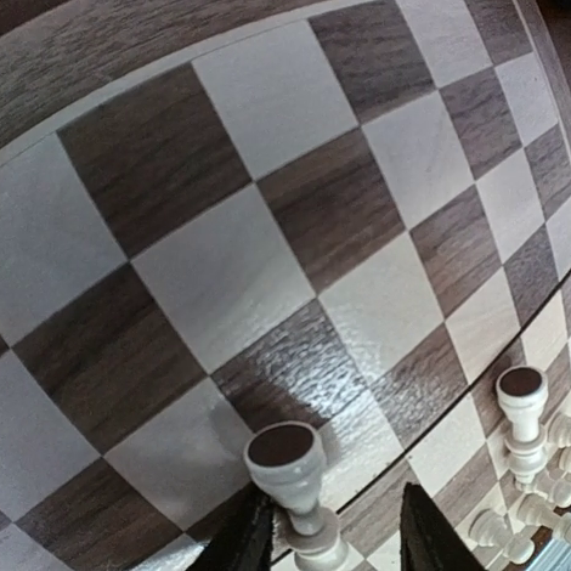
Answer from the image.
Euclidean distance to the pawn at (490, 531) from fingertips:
4 inches
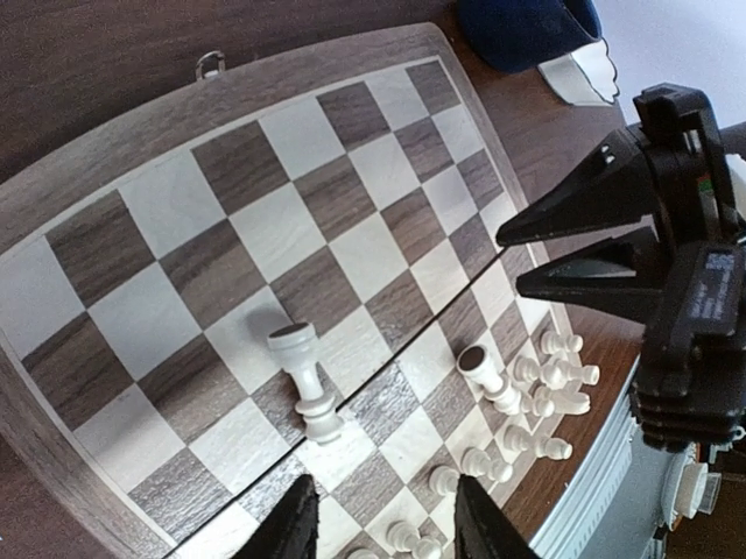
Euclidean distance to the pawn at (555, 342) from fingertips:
7 inches
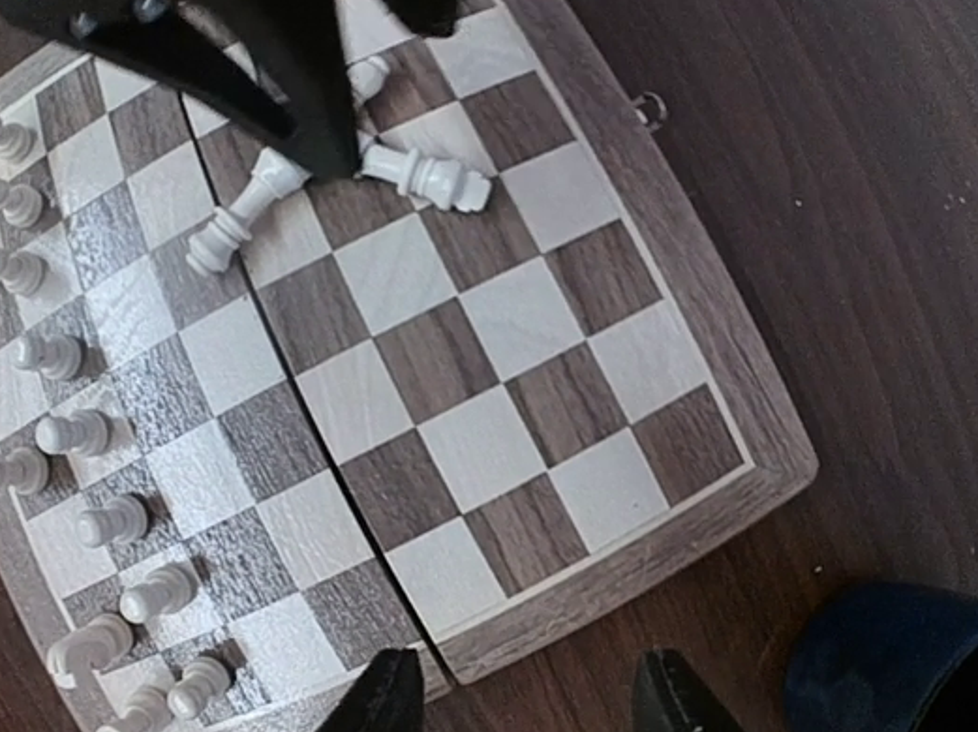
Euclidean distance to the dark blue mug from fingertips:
5 inches
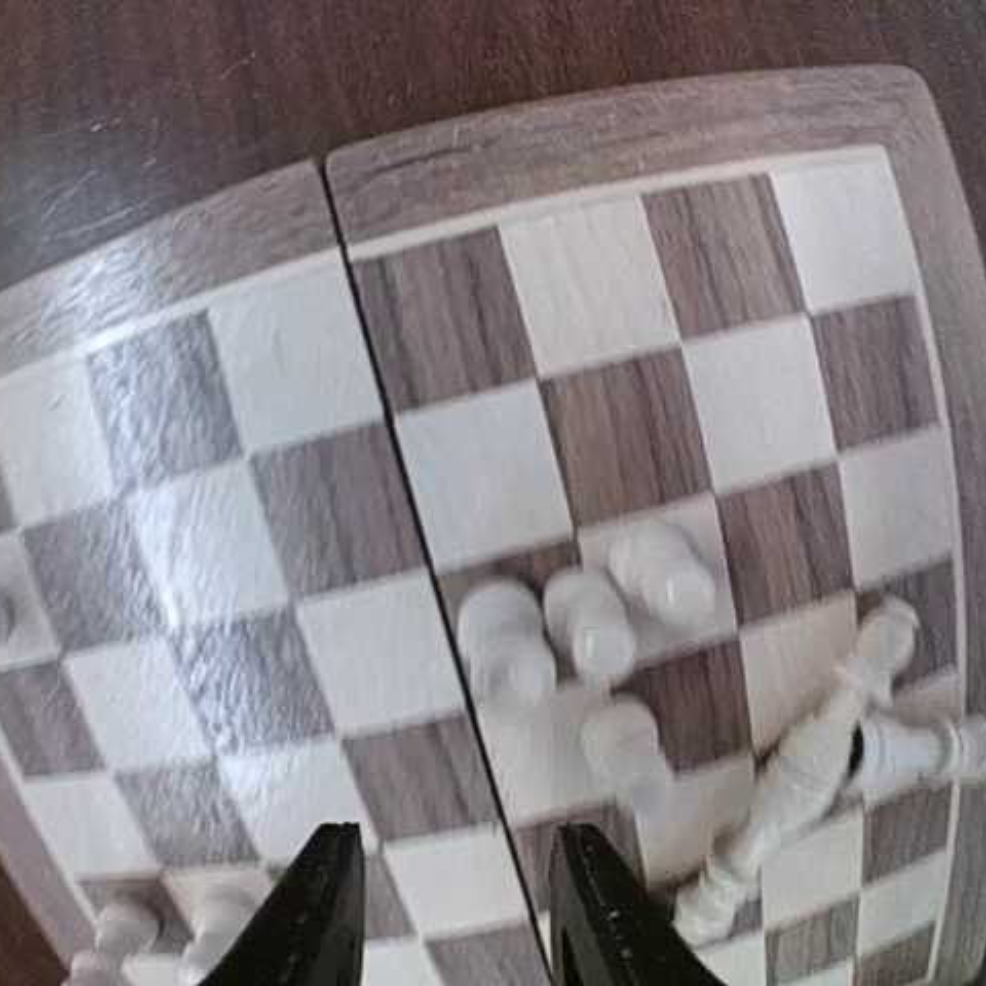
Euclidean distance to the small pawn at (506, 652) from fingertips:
2 inches
